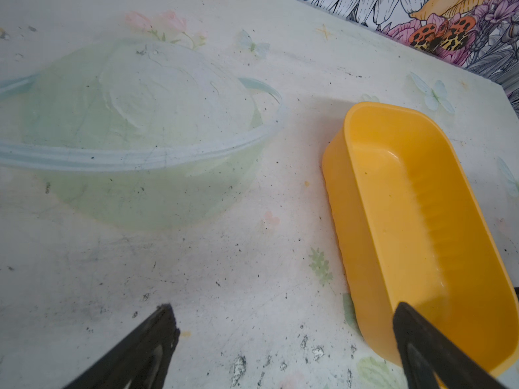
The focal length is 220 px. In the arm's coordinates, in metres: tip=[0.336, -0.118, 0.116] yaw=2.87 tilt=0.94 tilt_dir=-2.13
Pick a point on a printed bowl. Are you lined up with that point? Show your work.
Printed bowl: at (131, 137)
Spot straight below the gripper: (237, 310)
Offset right in the image ≈ -0.106 m
Offset up in the image ≈ 0.132 m
Image right, in the arm's axes = (cos(yaw), sin(yaw)) = (cos(2.87), sin(2.87)) = (-0.963, 0.268)
Image up, in the arm's axes = (-sin(yaw), cos(yaw)) = (-0.268, -0.963)
Move = offset right × image right + offset up × image up = -0.106 × (-0.963, 0.268) + 0.132 × (-0.268, -0.963) = (0.067, -0.156) m
Goal = tip + move = (0.336, -0.118) + (0.067, -0.156) = (0.403, -0.274) m
Distance to move = √(0.067² + (-0.156)²) = 0.170 m
Lined up (within 0.02 m)? 0.170 ≥ 0.02, so no
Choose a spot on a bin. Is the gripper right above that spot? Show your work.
Bin: at (405, 212)
Spot straight below the gripper: (237, 310)
Offset right in the image ≈ 0.214 m
Offset up in the image ≈ 0.104 m
Image right, in the arm's axes = (cos(yaw), sin(yaw)) = (cos(2.87), sin(2.87)) = (-0.963, 0.268)
Image up, in the arm's axes = (-sin(yaw), cos(yaw)) = (-0.268, -0.963)
Move = offset right × image right + offset up × image up = 0.214 × (-0.963, 0.268) + 0.104 × (-0.268, -0.963) = (-0.234, -0.043) m
Goal = tip + move = (0.336, -0.118) + (-0.234, -0.043) = (0.102, -0.161) m
Distance to move = √((-0.234)² + (-0.043)²) = 0.238 m
Lined up (within 0.02 m)? 0.238 ≥ 0.02, so no
